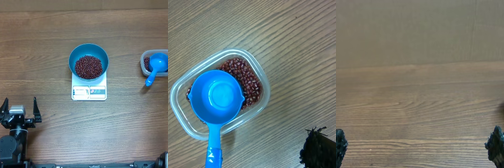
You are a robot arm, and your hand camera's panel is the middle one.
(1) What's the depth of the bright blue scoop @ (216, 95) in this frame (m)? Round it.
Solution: About 0.27 metres.
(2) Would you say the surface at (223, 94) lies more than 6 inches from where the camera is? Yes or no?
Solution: Yes.
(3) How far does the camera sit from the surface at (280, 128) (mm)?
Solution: About 313 millimetres.
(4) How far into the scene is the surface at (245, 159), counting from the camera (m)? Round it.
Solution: About 0.32 metres.
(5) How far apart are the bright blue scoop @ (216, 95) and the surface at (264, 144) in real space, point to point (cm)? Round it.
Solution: About 14 centimetres.
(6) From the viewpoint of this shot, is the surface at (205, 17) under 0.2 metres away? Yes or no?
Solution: No.
